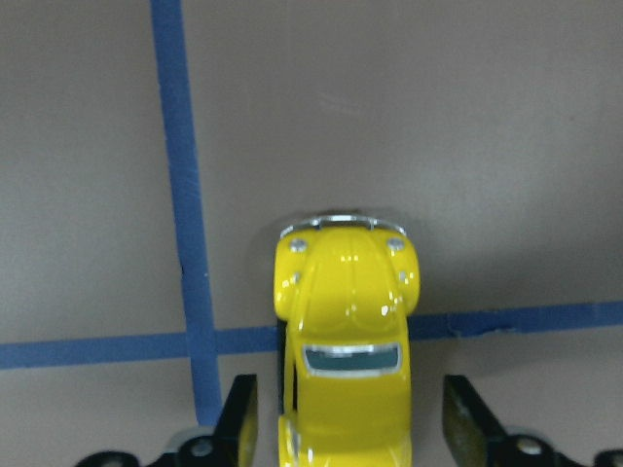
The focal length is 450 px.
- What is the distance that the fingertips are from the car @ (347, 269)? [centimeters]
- Distance is 5.0 centimeters.
